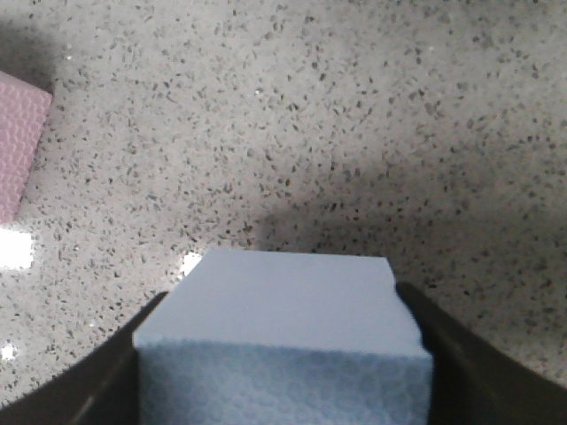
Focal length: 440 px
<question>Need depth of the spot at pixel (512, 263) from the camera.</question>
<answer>0.152 m</answer>
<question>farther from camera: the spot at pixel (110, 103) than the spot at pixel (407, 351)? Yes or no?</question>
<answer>yes</answer>
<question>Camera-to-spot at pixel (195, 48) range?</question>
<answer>0.170 m</answer>
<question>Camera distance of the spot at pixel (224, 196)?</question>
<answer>0.172 m</answer>
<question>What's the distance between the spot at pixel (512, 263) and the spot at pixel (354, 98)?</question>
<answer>0.080 m</answer>
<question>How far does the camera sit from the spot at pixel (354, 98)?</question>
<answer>0.159 m</answer>
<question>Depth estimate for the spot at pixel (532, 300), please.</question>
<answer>0.152 m</answer>
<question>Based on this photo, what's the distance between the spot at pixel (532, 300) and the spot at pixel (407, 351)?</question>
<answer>0.090 m</answer>
